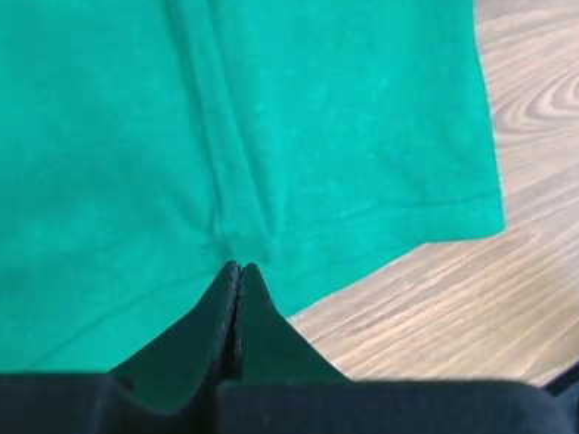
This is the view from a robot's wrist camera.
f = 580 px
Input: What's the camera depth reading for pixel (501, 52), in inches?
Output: Close to 11.3 in.
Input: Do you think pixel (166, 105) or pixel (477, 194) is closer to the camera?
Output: Pixel (166, 105) is closest.
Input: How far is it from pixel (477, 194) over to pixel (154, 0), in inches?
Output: Best guess: 7.1 in.
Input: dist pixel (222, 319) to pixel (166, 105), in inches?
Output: Estimated: 4.4 in.
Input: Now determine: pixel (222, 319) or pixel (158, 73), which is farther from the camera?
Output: Pixel (158, 73) is further away.
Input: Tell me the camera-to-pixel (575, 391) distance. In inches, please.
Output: That's 16.1 in.
